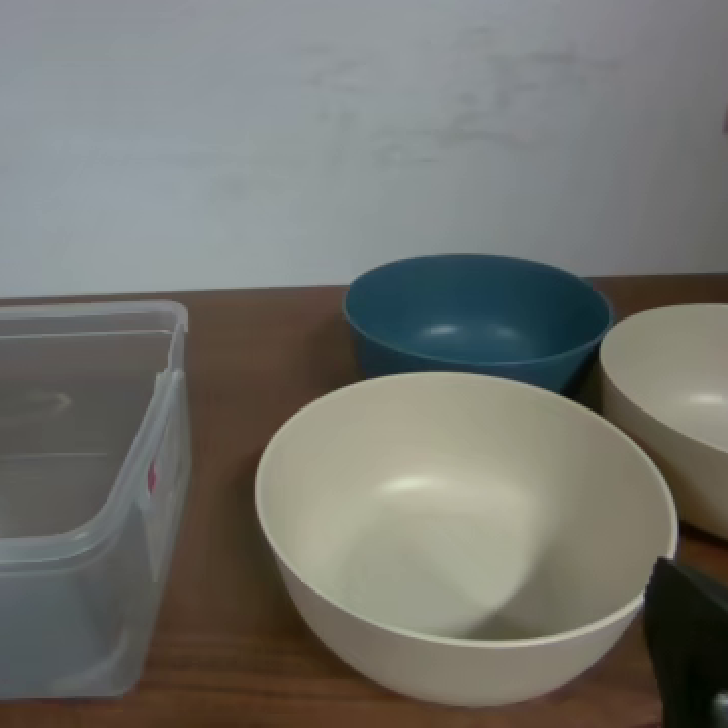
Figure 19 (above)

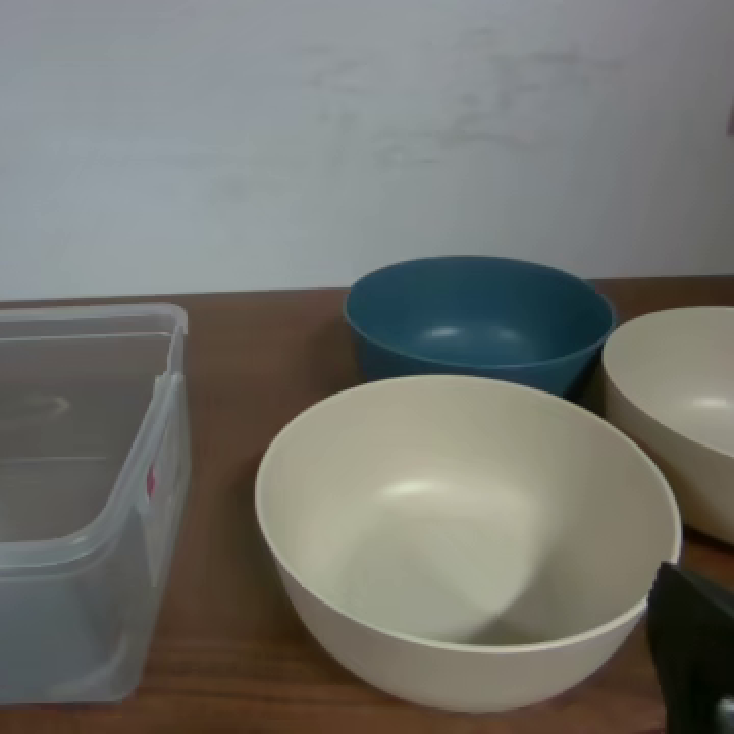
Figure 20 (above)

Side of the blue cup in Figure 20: right.
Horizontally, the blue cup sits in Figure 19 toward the right.
